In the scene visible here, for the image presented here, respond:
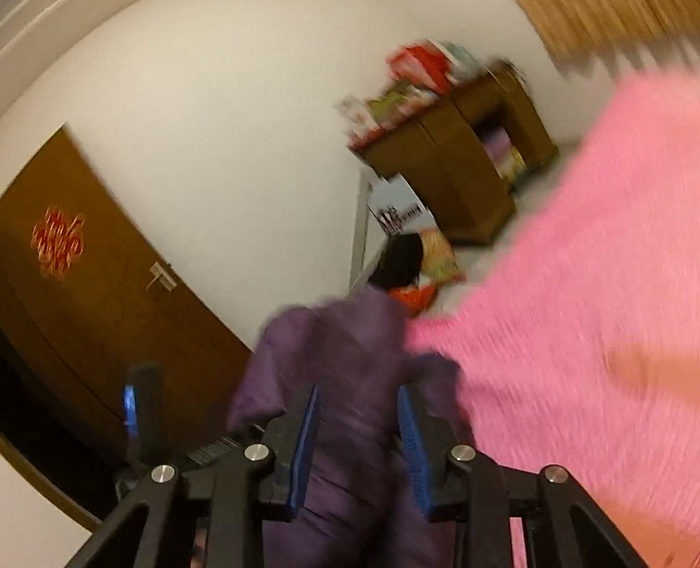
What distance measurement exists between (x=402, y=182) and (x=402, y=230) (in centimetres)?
26.6

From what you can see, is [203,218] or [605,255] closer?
[605,255]

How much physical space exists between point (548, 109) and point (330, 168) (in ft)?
4.831

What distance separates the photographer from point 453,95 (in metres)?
1.281

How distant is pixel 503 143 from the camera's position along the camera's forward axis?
4.877ft

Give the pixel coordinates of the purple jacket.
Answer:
[343,347]

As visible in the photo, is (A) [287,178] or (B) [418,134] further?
(A) [287,178]

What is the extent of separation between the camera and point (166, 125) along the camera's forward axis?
123.6 cm

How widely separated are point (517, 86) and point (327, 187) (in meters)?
1.337

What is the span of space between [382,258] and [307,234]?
15.81 inches

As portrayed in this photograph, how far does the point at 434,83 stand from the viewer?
5.053 feet

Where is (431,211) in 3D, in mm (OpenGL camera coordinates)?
(416, 377, -1557)

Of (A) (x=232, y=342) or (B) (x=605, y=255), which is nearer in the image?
(B) (x=605, y=255)

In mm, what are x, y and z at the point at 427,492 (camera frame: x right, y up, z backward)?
(19, -52, -65)

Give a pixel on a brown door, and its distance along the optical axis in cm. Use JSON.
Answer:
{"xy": [96, 291], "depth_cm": 111.8}

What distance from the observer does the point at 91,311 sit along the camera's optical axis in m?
1.112

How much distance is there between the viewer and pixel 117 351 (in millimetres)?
1153

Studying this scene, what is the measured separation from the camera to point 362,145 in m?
1.549

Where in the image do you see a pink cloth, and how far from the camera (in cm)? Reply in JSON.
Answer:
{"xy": [585, 316], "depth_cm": 21.6}

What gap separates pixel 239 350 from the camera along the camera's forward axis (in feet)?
4.542
